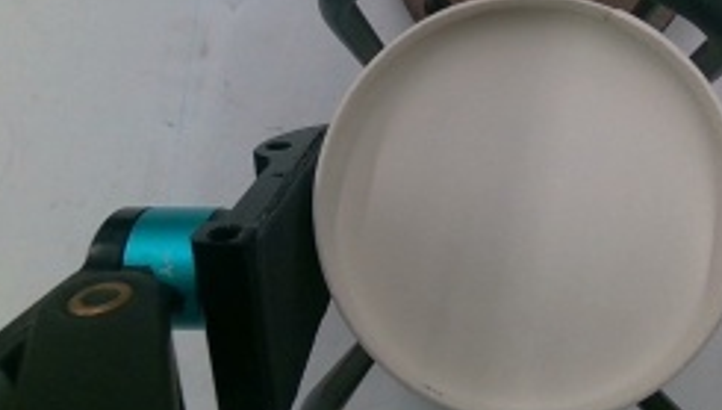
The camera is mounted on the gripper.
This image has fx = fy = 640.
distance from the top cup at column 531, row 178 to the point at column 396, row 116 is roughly 1.9cm
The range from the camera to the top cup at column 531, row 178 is 7.8cm.
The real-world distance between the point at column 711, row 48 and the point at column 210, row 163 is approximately 18.1cm.
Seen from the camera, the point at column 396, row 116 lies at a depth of 8.1cm.
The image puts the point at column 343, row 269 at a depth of 8.3cm.
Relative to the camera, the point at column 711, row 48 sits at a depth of 9.0cm.
